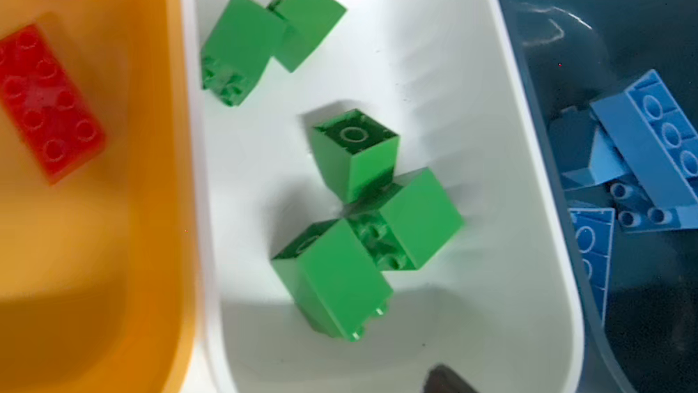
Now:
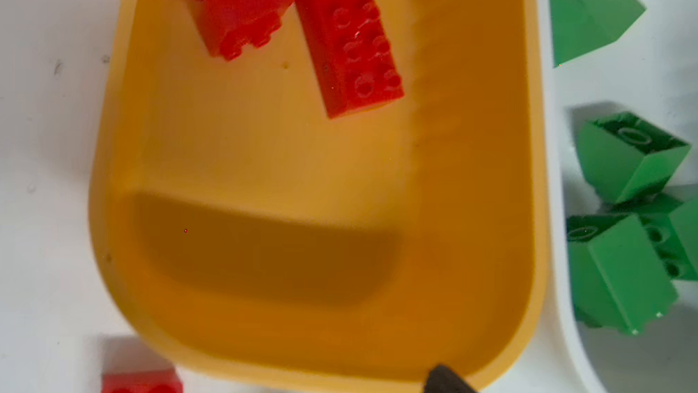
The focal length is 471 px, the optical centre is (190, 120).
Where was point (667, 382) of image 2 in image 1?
[421, 369]
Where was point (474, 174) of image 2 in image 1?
[158, 217]
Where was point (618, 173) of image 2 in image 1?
[340, 175]
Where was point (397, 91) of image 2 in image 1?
[96, 140]
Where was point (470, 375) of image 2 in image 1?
out of view
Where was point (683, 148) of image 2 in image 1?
[394, 138]
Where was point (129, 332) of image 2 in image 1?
out of view
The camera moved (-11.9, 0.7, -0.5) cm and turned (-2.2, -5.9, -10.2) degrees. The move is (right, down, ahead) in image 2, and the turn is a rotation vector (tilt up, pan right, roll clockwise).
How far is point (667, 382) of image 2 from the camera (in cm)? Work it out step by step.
Match in image 1: (421, 369)
Lens distortion: small, but non-square pixels can throw off triangulation
Depth by eye ≈ 23.3 cm
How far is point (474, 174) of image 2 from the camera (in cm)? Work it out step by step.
Match in image 1: (158, 217)
Lens distortion: small
Corrected for the turn = (158, 217) rotated by (2.2, 5.9, 10.2) degrees = (191, 195)
Disparity in x = 191 − 474 = -283 px
Pixels from centre = 191 − 190 = 1 px
Depth = (focal length × move right − pixels from centre × move ahead) ÷ disparity = (471 × (-11.9) − 1 × (-0.5)) ÷ (-283) = (-5604.9 − (-0.5)) ÷ (-283) = -5604.4 ÷ (-283) = 19.8 cm
